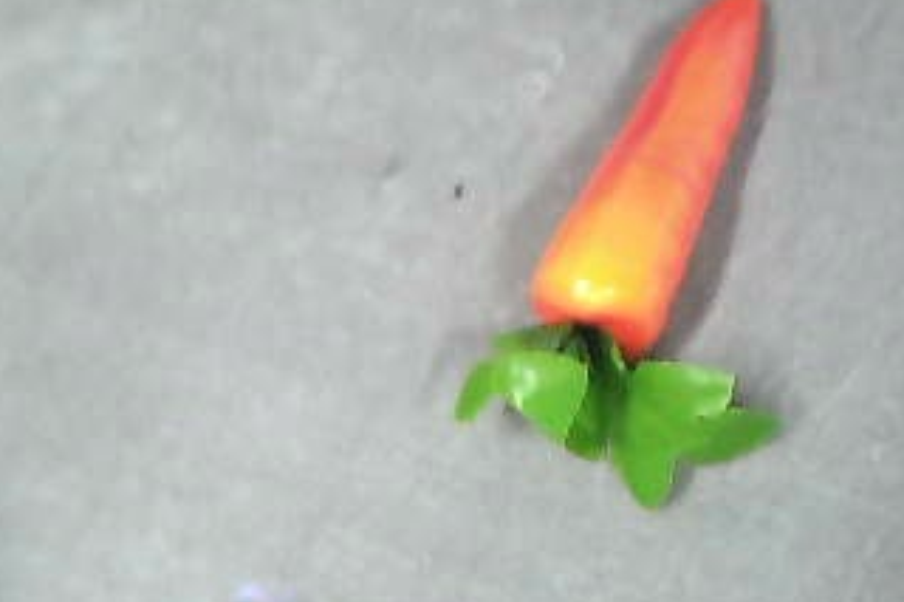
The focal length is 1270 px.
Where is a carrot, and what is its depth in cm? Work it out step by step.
Location: (620, 252)
Edges: (613, 142), (716, 180)
Apparent size = √((716 - 613)² + (180 - 142)²) = 110 px
True size ≈ 3.1 cm
Distance = focal length · true size / apparent size = 1270 · 3.1 / 110 = 35.8 cm
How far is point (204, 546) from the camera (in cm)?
37.7
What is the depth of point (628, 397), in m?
0.341
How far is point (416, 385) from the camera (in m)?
0.383
